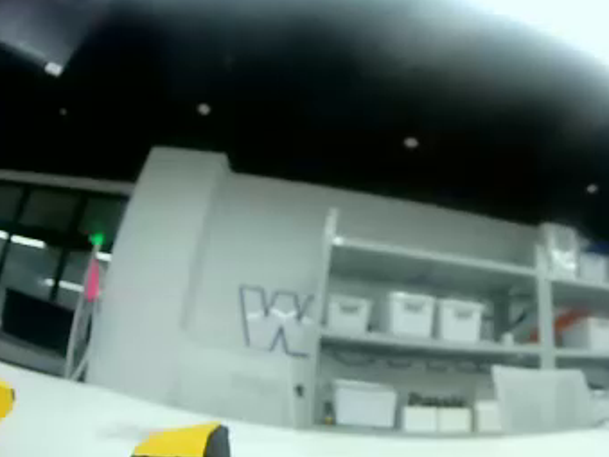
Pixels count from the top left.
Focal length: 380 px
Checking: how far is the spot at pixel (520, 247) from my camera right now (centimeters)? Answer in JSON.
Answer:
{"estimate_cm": 301.0}
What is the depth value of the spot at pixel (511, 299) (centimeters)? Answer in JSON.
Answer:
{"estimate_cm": 277.1}
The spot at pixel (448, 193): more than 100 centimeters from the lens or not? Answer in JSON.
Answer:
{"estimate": true}
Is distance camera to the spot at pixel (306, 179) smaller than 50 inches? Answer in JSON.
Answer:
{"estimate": false}
